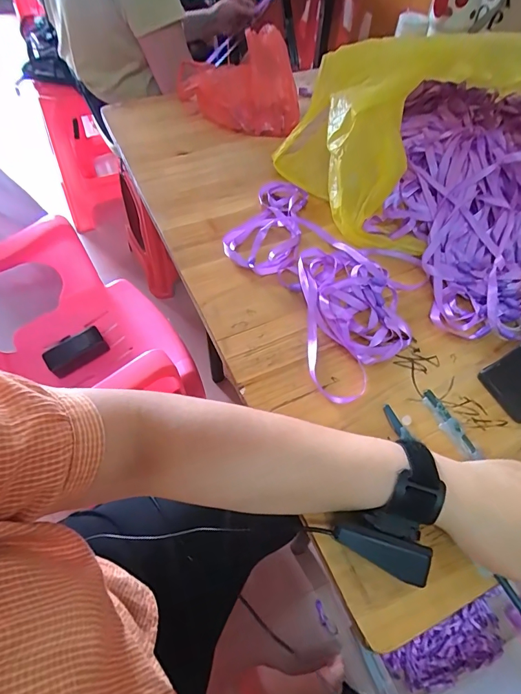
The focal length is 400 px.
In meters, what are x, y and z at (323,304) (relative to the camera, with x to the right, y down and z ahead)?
(0.065, -0.045, 0.420)

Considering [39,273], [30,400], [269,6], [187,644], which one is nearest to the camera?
[30,400]

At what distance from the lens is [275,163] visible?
1.966 ft

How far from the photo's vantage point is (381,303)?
459 mm

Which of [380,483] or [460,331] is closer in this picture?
[380,483]

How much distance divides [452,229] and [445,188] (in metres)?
0.06

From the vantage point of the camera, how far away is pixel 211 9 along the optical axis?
3.049 feet

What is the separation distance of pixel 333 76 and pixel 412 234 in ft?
0.79

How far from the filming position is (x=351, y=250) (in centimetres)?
50.2

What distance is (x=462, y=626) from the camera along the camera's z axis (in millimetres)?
862

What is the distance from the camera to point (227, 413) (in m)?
0.31

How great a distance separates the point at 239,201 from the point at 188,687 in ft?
1.95

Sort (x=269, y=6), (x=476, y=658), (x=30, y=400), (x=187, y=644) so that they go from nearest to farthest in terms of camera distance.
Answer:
(x=30, y=400) → (x=187, y=644) → (x=476, y=658) → (x=269, y=6)

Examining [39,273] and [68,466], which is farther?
[39,273]

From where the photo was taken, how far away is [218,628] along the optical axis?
0.46 meters

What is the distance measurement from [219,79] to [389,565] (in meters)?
0.69

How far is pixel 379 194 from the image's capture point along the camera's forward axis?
503 mm

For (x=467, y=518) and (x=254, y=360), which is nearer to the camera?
(x=467, y=518)

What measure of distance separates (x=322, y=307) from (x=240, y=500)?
21.0 cm

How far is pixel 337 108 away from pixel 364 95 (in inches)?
1.42

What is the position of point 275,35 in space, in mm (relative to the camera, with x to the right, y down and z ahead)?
(22, -480, 622)

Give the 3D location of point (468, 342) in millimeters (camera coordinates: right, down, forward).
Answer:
(225, -5, 438)

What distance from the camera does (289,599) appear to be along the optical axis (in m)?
0.92
